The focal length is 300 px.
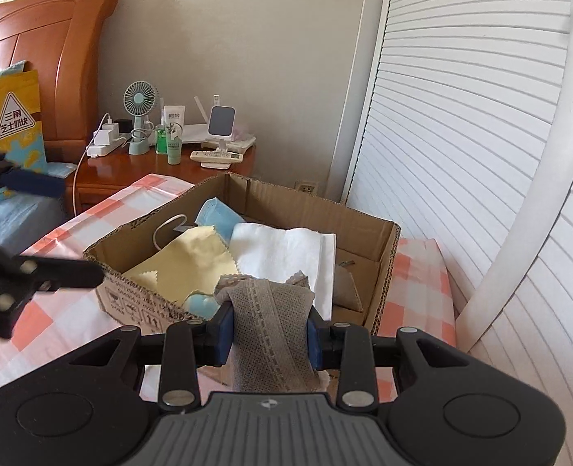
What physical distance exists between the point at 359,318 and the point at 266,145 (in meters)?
0.836

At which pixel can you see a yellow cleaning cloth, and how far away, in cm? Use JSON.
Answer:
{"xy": [181, 262], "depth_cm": 30.1}

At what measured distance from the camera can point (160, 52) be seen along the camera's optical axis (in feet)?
2.645

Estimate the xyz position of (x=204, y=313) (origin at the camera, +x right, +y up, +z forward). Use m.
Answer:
(-0.065, -0.064, 0.231)

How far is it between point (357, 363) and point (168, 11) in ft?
3.515

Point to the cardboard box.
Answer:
(386, 254)

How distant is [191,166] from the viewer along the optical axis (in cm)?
75.5

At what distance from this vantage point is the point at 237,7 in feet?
2.468

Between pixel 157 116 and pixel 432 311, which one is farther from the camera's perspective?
pixel 157 116

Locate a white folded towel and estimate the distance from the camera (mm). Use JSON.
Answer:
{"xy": [284, 249], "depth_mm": 311}

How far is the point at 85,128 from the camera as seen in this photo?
2.387 feet

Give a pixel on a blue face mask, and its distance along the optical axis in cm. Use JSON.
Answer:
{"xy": [218, 215], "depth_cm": 31.8}

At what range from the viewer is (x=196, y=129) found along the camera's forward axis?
34.89 inches

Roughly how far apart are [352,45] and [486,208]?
741 millimetres

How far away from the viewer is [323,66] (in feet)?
2.876

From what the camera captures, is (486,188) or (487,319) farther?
(486,188)

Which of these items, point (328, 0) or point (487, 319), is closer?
point (487, 319)

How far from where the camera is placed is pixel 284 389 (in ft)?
0.382

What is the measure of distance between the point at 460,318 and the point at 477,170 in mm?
218

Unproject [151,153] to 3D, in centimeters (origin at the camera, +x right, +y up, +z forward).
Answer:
(-38.6, 23.3, 79.9)

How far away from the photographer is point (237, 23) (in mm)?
783
